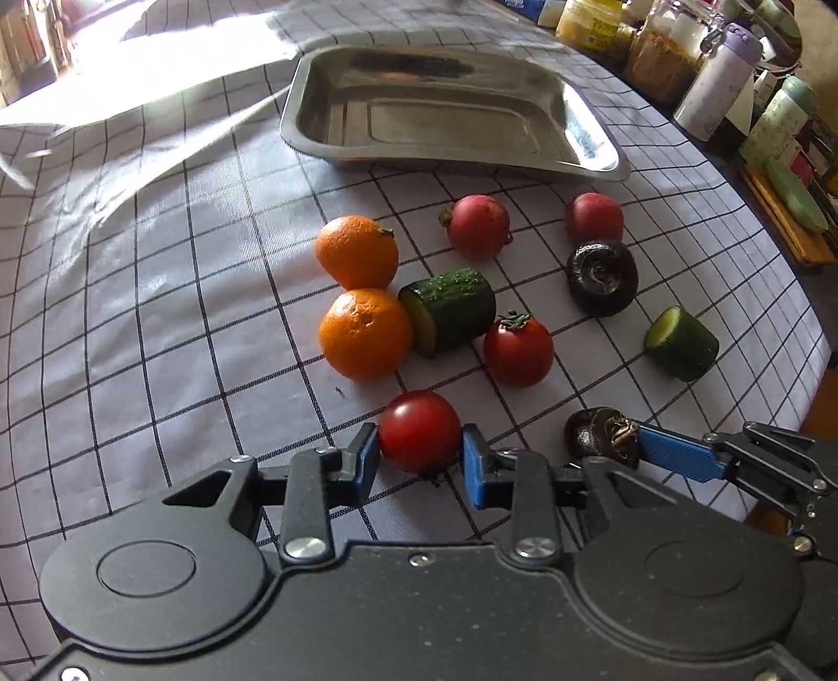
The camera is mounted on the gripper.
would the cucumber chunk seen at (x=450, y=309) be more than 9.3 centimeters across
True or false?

false

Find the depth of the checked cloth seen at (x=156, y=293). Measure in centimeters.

18.1 centimeters

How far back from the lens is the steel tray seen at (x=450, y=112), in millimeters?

288 millimeters

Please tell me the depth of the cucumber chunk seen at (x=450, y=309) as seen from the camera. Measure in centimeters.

16.4 centimeters

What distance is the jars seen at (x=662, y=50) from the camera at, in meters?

0.338 meters

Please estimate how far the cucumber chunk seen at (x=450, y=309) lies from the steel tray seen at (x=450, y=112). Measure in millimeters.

217 millimeters

